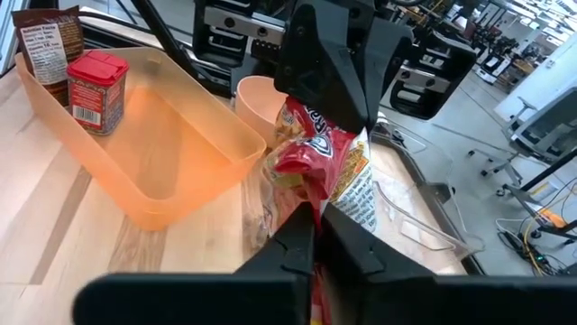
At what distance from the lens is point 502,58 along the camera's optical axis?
4.41 m

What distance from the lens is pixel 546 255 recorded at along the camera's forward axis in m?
2.59

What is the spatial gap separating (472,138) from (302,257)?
4.78 meters

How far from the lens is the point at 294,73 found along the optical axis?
18.2 centimetres

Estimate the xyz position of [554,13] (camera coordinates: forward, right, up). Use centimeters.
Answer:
(389.5, 354.8, 200.0)

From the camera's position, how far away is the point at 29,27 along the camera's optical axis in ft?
0.98

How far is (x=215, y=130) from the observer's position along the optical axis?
45.1 cm

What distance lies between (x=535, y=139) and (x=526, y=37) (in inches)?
78.77

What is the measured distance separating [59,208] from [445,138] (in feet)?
13.55

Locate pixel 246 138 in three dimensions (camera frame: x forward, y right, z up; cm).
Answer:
(42.5, -6.0, 3.7)

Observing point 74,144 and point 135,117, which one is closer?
point 74,144

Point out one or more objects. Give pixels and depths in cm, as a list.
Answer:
- packet (310, 191): 10.1 cm

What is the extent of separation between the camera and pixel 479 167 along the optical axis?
11.539 feet

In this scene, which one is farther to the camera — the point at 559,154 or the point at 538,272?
the point at 559,154

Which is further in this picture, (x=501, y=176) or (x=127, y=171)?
(x=501, y=176)

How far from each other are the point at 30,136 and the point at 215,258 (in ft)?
0.84

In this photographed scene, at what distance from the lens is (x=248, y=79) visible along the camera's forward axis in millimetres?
500

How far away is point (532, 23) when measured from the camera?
4083 mm
